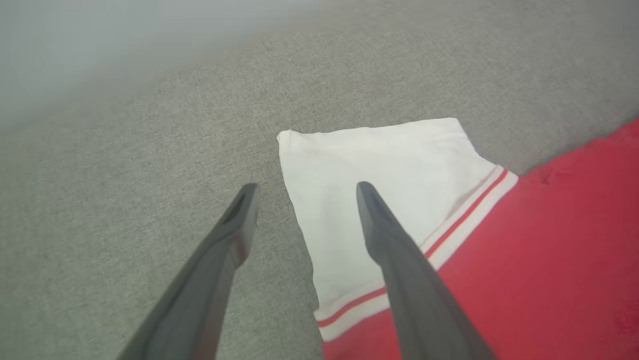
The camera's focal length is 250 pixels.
(1) Give the depth of the point at 64,152 relative to the camera.
[a] 189 millimetres
[b] 265 millimetres
Solution: a
(2) Give the depth of the point at 79,117 relative to the camera.
[a] 356 millimetres
[b] 202 millimetres
[c] 115 millimetres
Solution: b
(3) Give the depth of the point at 487,246 relative to the camera.
[a] 327 millimetres
[b] 656 millimetres
[c] 163 millimetres
[d] 81 millimetres
Solution: c
(4) Give the depth of the point at 462,98 relative to the camera.
[a] 111 millimetres
[b] 60 millimetres
[c] 208 millimetres
[d] 387 millimetres
Solution: c
(5) Give the depth of the point at 421,17 relative to the camera.
[a] 159 millimetres
[b] 245 millimetres
Solution: b
(6) Give the depth of the point at 189,133 relative to the camera.
[a] 358 millimetres
[b] 104 millimetres
[c] 56 millimetres
[d] 193 millimetres
Solution: d
(7) The point at 163,158 — depth?
[a] 94 millimetres
[b] 48 millimetres
[c] 364 millimetres
[d] 185 millimetres
Solution: d
